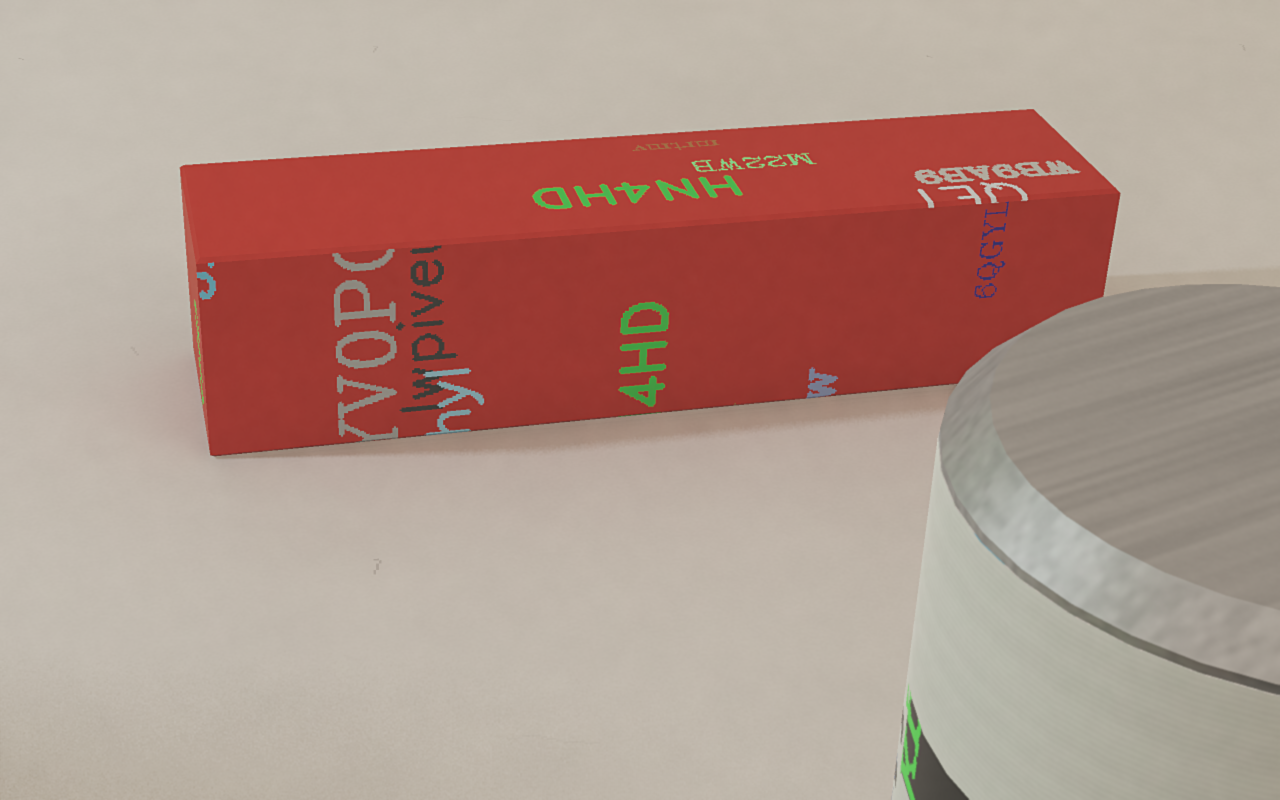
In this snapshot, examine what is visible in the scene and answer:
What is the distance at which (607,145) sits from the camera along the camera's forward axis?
17.15 inches

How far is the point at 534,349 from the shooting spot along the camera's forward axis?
1.350ft

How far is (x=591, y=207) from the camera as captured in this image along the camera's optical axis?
410 millimetres

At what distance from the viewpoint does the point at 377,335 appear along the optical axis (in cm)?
40.1

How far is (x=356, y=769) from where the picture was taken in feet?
1.084

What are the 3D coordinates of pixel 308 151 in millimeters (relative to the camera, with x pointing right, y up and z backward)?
(-82, 62, -530)

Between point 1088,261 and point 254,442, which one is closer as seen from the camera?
point 254,442

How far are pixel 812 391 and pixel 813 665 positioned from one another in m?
0.088

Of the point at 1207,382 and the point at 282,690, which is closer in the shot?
the point at 1207,382

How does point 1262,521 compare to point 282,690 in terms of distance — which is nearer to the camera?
point 1262,521

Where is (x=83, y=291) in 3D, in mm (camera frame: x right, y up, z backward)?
(-120, 23, -462)

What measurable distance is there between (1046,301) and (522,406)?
110 millimetres

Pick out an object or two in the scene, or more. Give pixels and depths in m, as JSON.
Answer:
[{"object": "box", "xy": [626, 273], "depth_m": 0.408}]

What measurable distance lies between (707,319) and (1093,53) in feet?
0.786

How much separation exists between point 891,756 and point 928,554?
14.8 cm

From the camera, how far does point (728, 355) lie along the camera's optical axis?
423 mm

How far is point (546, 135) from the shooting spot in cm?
54.4

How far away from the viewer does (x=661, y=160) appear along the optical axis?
0.430 metres
